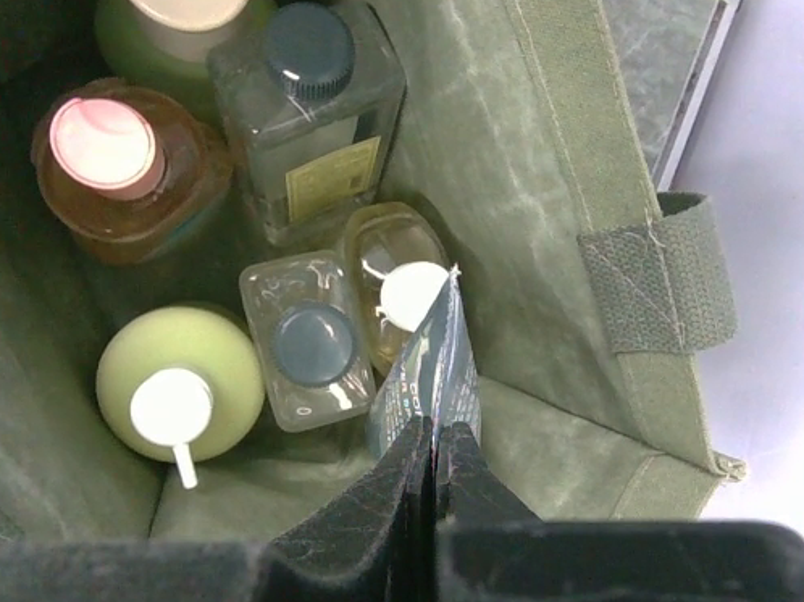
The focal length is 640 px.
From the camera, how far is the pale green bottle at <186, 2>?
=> approximately 22.6 centimeters
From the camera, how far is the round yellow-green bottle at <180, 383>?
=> approximately 25.7 centimeters
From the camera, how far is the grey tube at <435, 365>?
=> approximately 14.5 centimeters
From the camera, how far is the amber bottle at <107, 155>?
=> approximately 20.5 centimeters
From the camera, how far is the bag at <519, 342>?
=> approximately 28.1 centimeters
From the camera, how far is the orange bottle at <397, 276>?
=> approximately 27.4 centimeters
